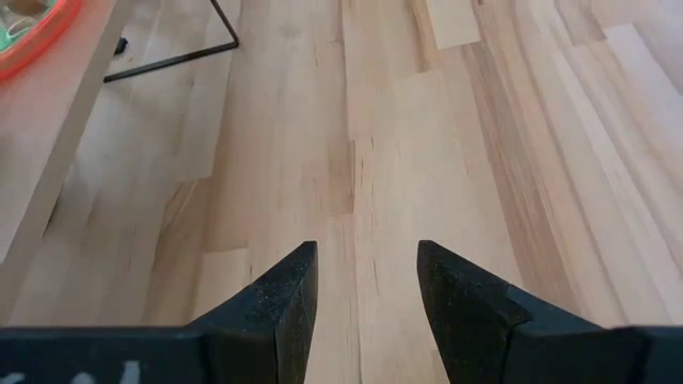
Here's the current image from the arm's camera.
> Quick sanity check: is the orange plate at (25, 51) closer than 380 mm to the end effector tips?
yes
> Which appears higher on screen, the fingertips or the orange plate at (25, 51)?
the orange plate at (25, 51)
